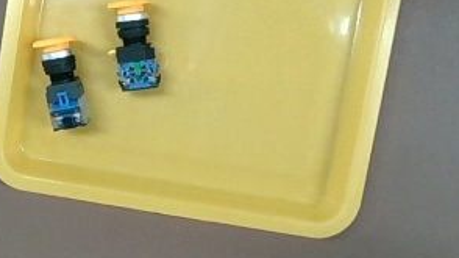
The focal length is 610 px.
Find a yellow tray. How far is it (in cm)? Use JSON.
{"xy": [270, 13], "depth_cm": 54.6}
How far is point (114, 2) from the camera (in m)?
0.540
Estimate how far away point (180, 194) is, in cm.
54.7
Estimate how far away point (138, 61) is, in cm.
52.2
